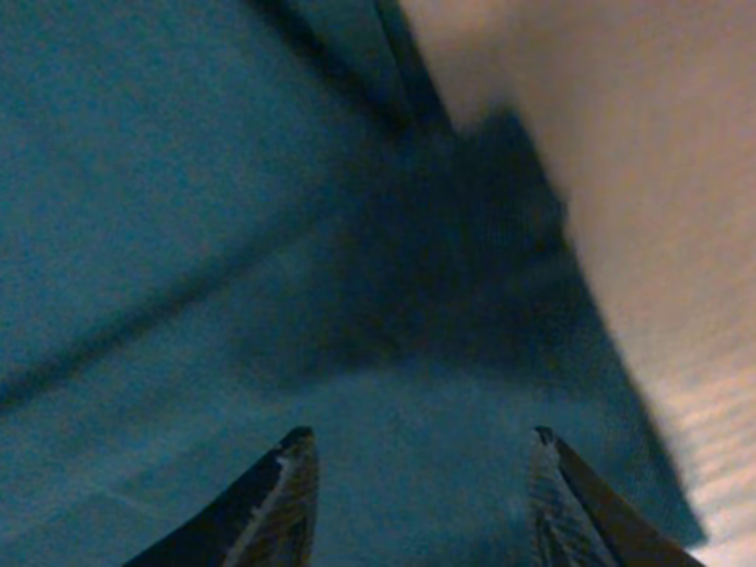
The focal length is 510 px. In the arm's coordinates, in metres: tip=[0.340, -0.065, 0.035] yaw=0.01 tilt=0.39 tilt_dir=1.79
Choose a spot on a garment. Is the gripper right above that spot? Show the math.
Garment: pixel (233, 266)
Spot straight below the gripper: (438, 399)
Error right in the image: about -0.059 m
Error up in the image: about 0.037 m
Image right, in the arm's axes = (cos(yaw), sin(yaw)) = (cos(0.01), sin(0.01)) = (1.000, 0.010)
Image up, in the arm's axes = (-sin(yaw), cos(yaw)) = (-0.010, 1.000)
Move = error right * image right + error up * image up = -0.059 * (1.000, 0.010) + 0.037 * (-0.010, 1.000) = (-0.059, 0.036) m
Target = tip + move = (0.340, -0.065) + (-0.059, 0.036) = (0.281, -0.029) m
Distance to move = sqrt((-0.059)^2 + 0.036^2) = 0.069 m
Lined up (within 0.02 m)? 0.069 >= 0.02, so no
